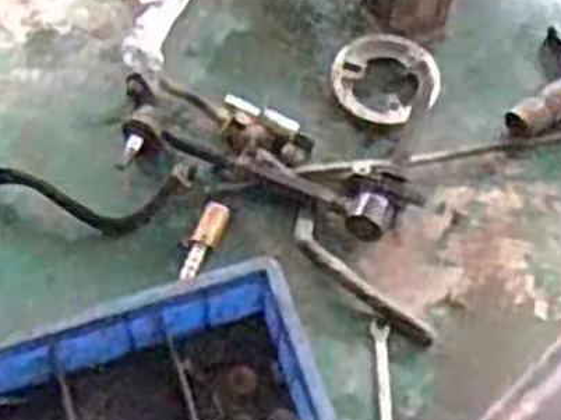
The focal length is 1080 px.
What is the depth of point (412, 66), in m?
1.22
